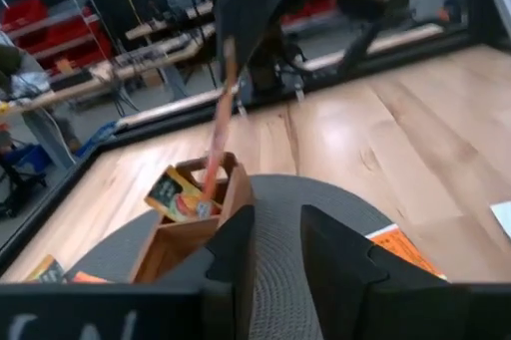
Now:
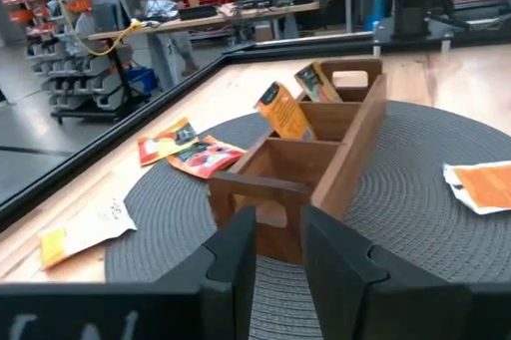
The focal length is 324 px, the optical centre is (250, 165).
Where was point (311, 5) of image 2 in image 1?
[183, 55]
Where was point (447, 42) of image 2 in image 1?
[300, 91]
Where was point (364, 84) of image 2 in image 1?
[224, 176]
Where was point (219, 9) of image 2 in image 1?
[93, 72]
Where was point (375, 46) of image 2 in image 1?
[240, 108]
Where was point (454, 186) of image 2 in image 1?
hidden
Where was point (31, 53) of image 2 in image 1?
out of view
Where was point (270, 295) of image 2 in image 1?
out of view
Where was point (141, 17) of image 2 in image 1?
[6, 97]
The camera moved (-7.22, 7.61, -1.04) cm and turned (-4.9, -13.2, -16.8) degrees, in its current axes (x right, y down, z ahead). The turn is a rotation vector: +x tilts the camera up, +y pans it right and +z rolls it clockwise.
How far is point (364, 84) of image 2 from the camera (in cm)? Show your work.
Same point in image 1: (224, 176)
Lens distortion: small
Without the rotation = (224, 176) rotated by (4.9, 13.2, 16.8) degrees = (300, 151)
Disparity in y = 151 - 84 = 67 px
Pixels from centre = 151 - 165 = -14 px
Depth = (focal length * move down - pixels from centre * move ahead) / disparity = (324 * 7.61 - (-14) * (-1.04)) / 67 = (2465.64 - 14.56) / 67 = 2451.08 / 67 = 36.6 cm
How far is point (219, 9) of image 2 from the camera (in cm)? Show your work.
Same point in image 1: (93, 72)
Lens distortion: small
Without the rotation = (93, 72) rotated by (4.9, 13.2, 16.8) degrees = (208, 19)
Disparity in x = 208 - 219 = -11 px
Pixels from centre = 208 - 250 = -42 px
Depth = (focal length * move right - pixels from centre * move ahead) / disparity = (324 * (-7.22) - (-42) * (-1.04)) / (-11) = (-2339.28 - 43.68) / (-11) = -2382.96 / (-11) = 216.6 cm
